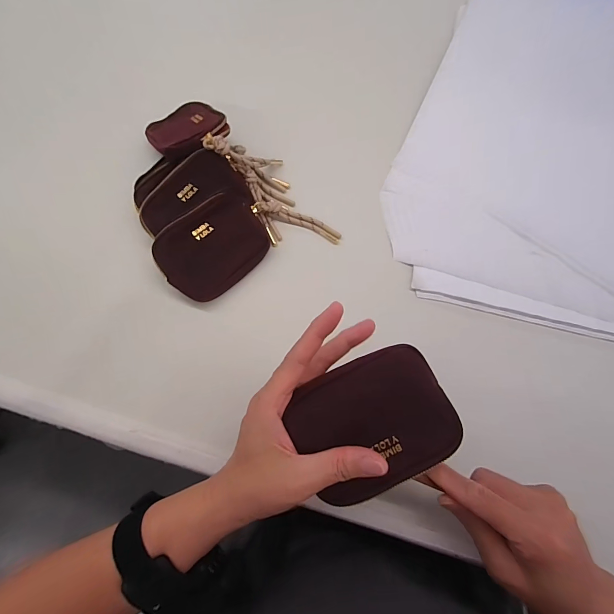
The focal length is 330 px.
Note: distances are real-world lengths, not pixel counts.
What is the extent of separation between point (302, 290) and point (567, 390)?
1.179 ft

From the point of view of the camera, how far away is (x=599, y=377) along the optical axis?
41.1 centimetres

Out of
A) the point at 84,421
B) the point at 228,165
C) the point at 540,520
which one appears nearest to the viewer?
the point at 540,520

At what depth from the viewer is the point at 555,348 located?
381mm

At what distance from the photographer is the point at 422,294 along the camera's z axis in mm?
367

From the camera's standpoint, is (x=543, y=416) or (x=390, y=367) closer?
(x=390, y=367)

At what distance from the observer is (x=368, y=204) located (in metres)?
0.40

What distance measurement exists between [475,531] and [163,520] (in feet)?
0.74

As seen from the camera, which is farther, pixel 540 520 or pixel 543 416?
pixel 543 416

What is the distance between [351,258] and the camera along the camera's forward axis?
1.258ft

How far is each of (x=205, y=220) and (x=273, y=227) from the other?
77 mm

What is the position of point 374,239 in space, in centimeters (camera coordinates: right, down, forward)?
(7.9, -7.9, 38.9)

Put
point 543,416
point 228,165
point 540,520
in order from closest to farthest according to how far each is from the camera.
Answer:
point 540,520, point 228,165, point 543,416

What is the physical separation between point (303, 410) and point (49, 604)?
211 mm

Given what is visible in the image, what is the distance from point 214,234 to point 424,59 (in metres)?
0.41

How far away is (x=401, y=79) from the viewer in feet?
1.59

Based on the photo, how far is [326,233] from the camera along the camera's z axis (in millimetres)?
392

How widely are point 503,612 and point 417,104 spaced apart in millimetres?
557

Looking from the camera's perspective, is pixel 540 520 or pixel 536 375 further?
pixel 536 375

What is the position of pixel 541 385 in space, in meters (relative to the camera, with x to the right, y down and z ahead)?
(0.289, 0.097, 0.409)

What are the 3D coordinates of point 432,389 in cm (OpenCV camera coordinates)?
(8.9, 5.9, 23.6)

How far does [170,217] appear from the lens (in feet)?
1.20

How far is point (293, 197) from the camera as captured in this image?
414 millimetres
